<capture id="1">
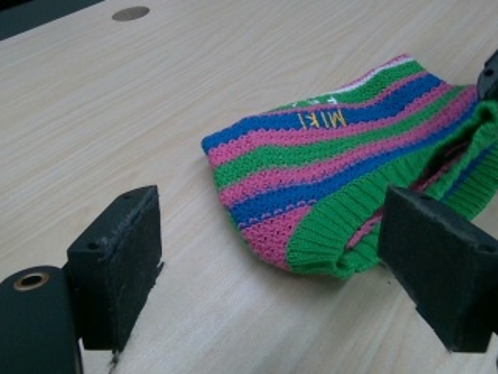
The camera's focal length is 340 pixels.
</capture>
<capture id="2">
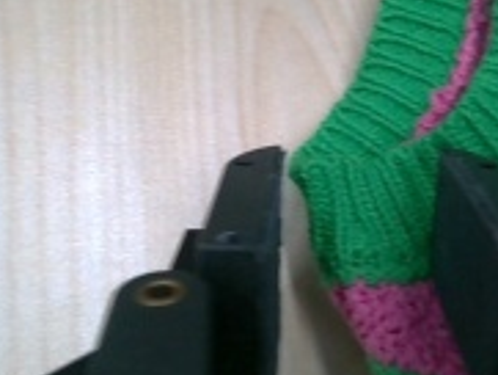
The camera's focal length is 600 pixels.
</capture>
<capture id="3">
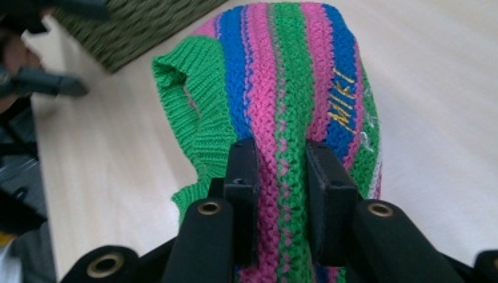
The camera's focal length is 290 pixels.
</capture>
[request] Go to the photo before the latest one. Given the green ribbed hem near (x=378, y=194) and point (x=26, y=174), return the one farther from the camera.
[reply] point (x=26, y=174)
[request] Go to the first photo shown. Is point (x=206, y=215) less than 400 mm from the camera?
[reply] yep
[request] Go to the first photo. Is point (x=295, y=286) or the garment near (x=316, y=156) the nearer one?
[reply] point (x=295, y=286)
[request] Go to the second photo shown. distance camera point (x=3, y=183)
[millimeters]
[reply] 134
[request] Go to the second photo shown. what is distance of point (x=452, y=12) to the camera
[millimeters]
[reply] 118
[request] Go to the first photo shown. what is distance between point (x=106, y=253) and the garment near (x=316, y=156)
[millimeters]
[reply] 153
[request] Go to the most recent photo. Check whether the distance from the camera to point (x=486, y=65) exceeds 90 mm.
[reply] yep
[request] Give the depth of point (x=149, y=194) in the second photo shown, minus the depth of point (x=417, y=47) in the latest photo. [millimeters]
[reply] -114
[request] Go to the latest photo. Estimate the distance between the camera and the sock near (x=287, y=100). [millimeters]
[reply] 100
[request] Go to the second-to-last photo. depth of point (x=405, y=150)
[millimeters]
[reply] 100
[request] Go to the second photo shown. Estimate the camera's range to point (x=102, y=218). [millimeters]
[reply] 128
